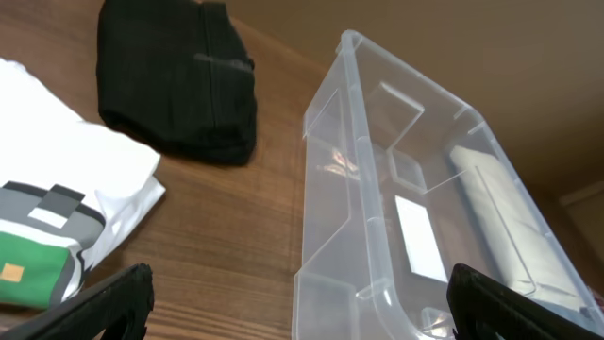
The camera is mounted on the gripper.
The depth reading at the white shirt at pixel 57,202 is 188mm.
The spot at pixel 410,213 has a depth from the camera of 460mm.
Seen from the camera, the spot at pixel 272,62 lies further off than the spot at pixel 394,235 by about 112mm.
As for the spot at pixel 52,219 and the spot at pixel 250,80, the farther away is the spot at pixel 250,80.
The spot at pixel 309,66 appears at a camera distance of 587mm.
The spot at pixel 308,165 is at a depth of 393mm.
